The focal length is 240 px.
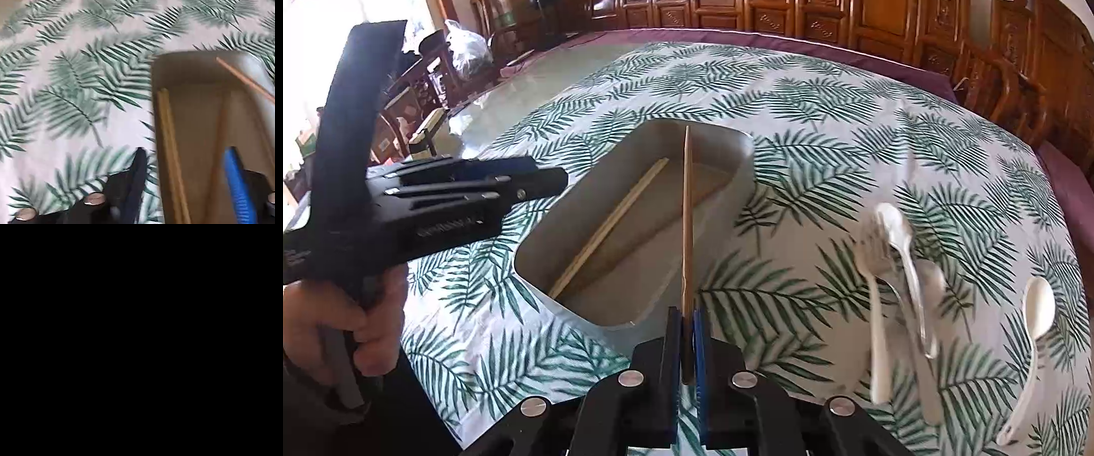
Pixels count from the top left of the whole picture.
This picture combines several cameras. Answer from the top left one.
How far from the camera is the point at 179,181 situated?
21.1 cm

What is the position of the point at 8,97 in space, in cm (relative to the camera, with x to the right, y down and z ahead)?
(-18.8, -1.7, 30.8)

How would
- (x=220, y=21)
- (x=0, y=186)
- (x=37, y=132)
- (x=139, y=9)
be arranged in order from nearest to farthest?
(x=0, y=186) → (x=37, y=132) → (x=220, y=21) → (x=139, y=9)

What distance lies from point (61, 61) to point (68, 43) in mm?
45

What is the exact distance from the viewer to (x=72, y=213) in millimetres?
77

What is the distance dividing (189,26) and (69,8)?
25.9cm

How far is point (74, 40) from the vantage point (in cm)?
37.5

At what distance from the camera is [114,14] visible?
41.6 centimetres

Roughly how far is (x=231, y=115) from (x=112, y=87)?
0.149m

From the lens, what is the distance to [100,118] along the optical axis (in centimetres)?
27.0

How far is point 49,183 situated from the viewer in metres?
0.225

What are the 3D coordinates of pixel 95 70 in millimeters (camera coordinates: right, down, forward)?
(-59, -56, 322)

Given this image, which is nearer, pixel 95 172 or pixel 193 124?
pixel 95 172

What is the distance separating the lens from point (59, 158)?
24.3cm

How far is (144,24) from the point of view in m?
0.385

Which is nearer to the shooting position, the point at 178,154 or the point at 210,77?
the point at 178,154

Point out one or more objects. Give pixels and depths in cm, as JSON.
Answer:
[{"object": "palm-leaf tablecloth", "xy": [33, 78], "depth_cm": 32.6}, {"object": "pale chopsticks", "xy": [175, 179], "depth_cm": 21.3}]

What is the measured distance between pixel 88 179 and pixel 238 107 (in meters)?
0.183
